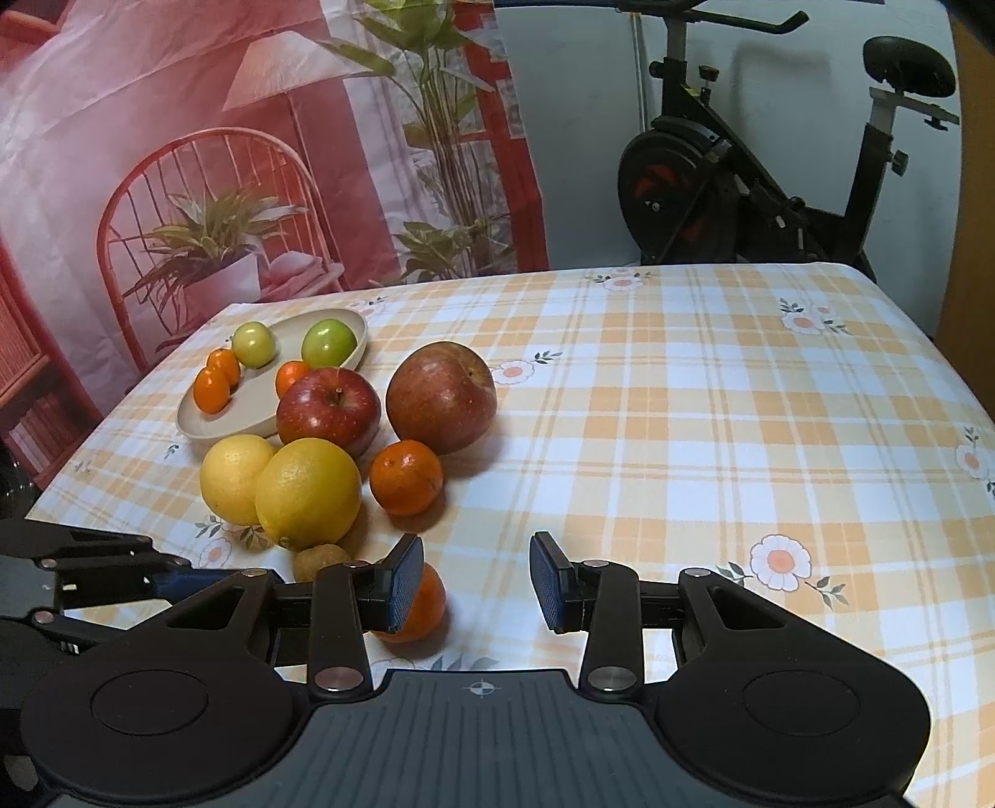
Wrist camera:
**Question:** A gripper starting at the camera moves straight at a fixed speed. Which of the orange at (405, 472) or the green apple at (329, 340) takes less time to reach?
**Answer:** the orange

**Question:** If the green apple at (329, 340) gets picked up only if it is not closer to the camera than the orange at (405, 472), does the green apple at (329, 340) get picked up?
**Answer:** yes

